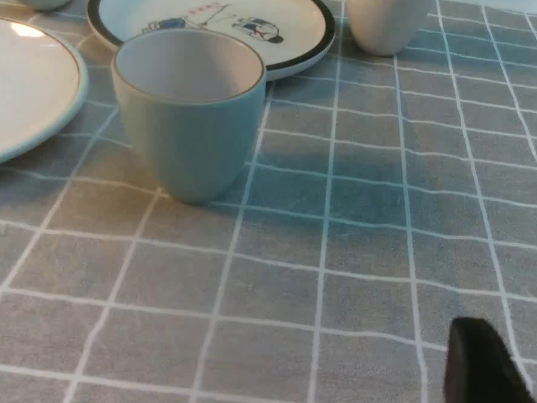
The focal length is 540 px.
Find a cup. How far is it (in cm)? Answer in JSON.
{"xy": [189, 73], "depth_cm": 29.8}
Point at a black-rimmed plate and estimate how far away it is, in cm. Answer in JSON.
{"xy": [277, 18], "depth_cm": 47.5}
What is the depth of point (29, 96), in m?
0.346
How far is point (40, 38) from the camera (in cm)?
38.3
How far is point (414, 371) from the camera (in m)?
0.250
